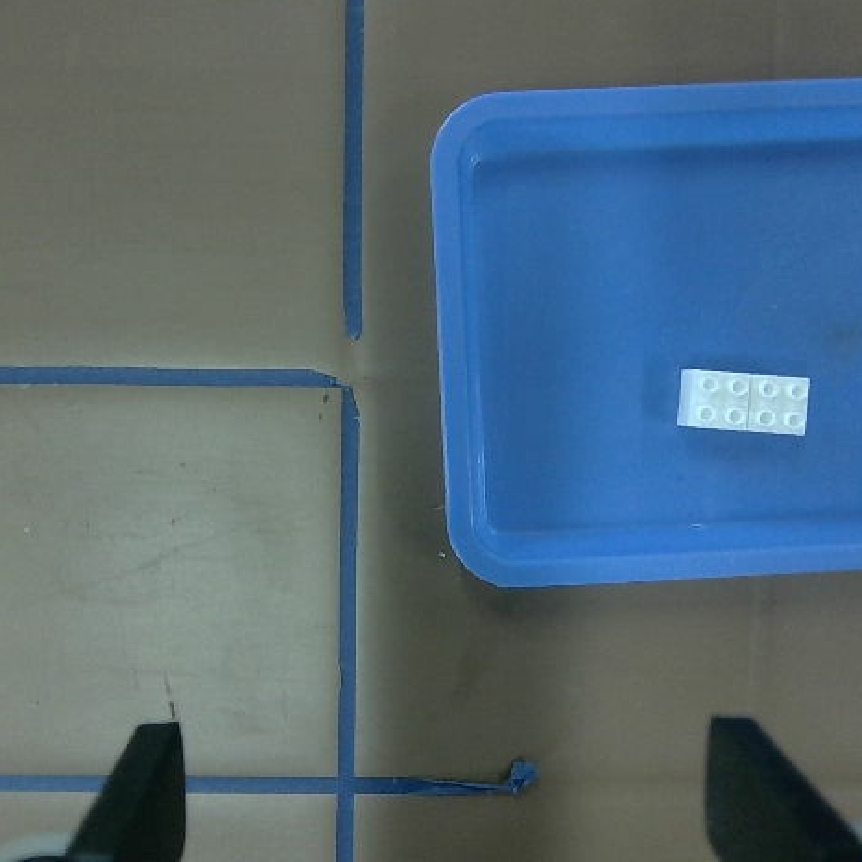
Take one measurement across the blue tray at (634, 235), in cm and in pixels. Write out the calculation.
Actual size ≈ 26.6 cm
Edges: (698, 85), (719, 575)
Apparent size = sqrt((719 - 698)^2 + (575 - 85)^2) = 490 px
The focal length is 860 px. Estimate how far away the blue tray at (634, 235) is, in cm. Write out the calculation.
Depth = focal length * actual size / apparent size = 860 * 26.6 / 490 = 46.7 cm
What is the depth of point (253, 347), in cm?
49.2
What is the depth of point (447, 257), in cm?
46.0
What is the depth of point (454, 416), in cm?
46.5
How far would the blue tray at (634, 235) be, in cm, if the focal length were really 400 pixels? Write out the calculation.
Depth = focal length * actual size / apparent size = 400 * 26.6 / 490 = 21.7 cm
